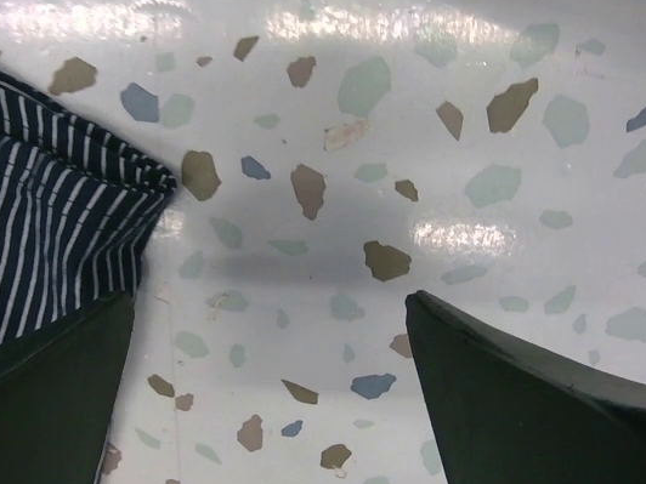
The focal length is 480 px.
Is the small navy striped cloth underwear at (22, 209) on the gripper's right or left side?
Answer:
left
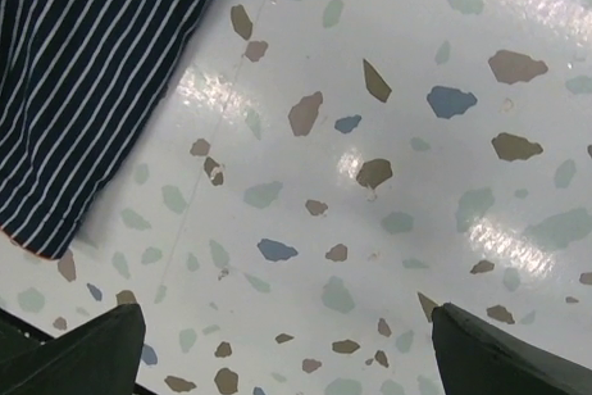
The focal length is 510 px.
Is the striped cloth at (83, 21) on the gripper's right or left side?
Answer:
left
